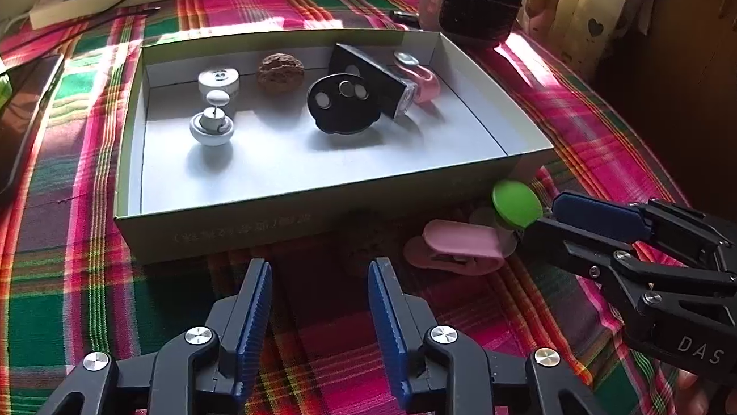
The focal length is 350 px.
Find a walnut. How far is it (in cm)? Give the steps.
Position in the image: (281, 70)
Edges: (257, 74), (304, 74)
Size in pixels = 304 - 257 = 47 px
Physical size ≈ 3.1 cm
Depth = focal length * physical size / size in pixels = 350 * 3.1 / 47 = 23.1 cm
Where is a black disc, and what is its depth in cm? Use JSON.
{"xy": [344, 104], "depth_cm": 21.3}
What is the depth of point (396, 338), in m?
0.08
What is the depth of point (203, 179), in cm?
18.1
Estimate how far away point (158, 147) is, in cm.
19.2
